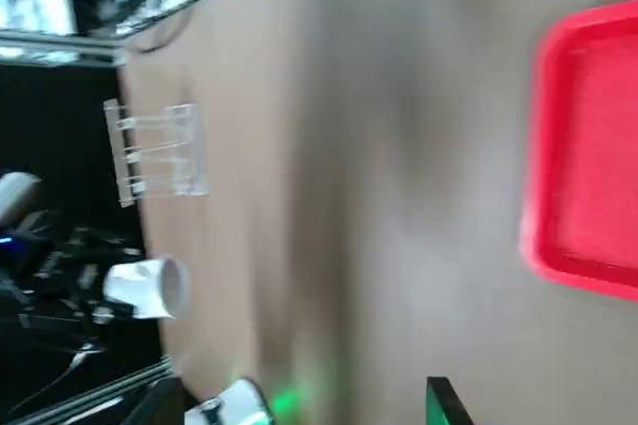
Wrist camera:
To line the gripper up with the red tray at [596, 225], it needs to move 28.3 cm right.
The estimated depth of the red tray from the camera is 42.4 cm.
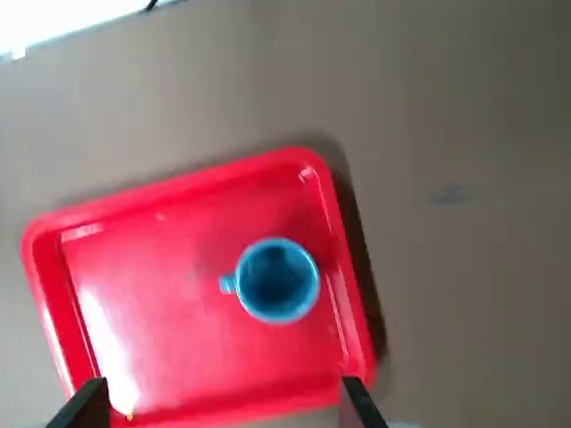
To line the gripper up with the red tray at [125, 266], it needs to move 13.0 cm left.
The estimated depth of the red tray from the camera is 43.3 cm.
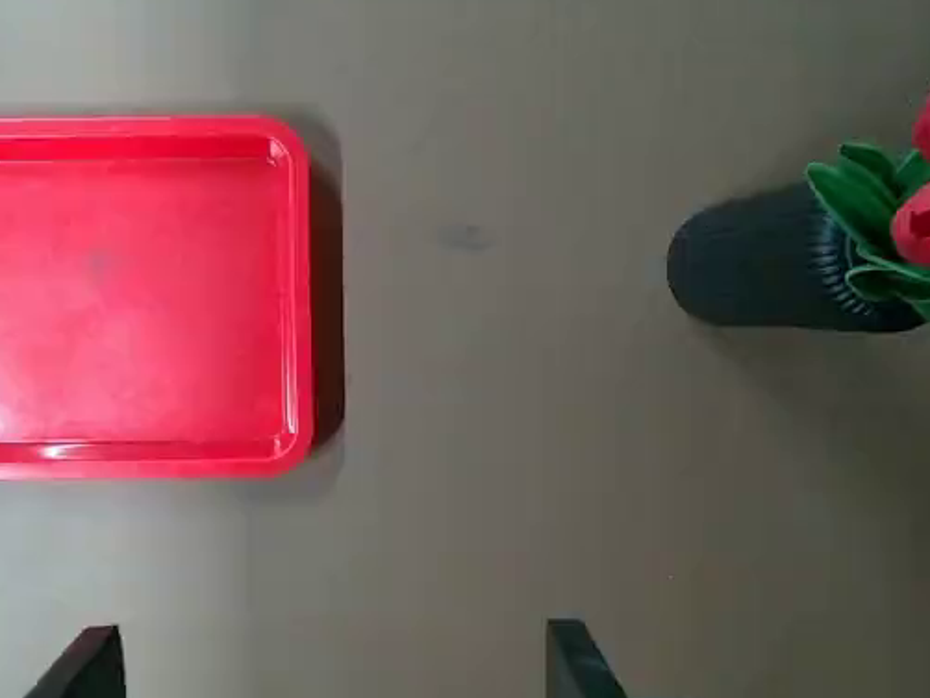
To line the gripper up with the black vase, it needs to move 23.7 cm right.
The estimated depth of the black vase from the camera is 43.8 cm.
